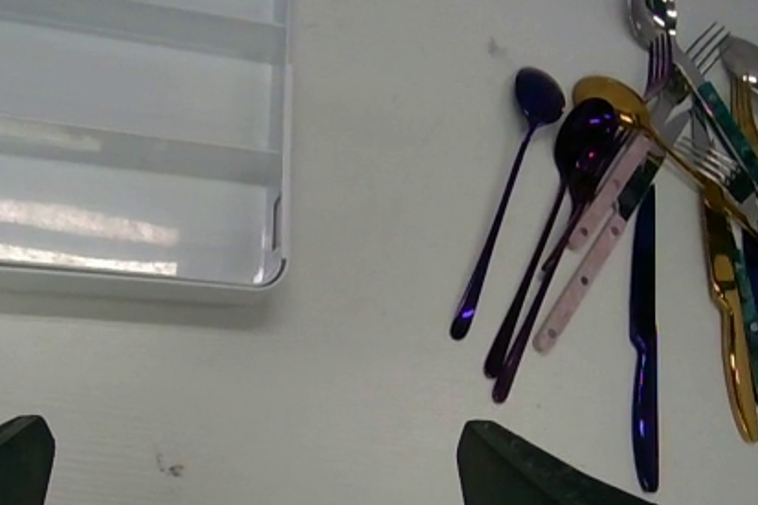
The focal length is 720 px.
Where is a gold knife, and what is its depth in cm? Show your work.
Position in the image: (718, 230)
Opposite edges: (712, 186), (745, 439)
Size in the image = √((745 - 712)² + (439 - 186)²) = 255 px
Actual size ≈ 18.0 cm
Depth = focal length · actual size / size in the image = 720 · 18.0 / 255 = 50.8 cm
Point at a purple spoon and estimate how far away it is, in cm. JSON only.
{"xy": [538, 92], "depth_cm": 48.0}
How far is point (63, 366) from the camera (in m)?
0.39
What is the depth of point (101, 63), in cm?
41.6
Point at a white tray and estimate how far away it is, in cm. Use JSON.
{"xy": [8, 92], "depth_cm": 40.1}
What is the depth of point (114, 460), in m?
0.39
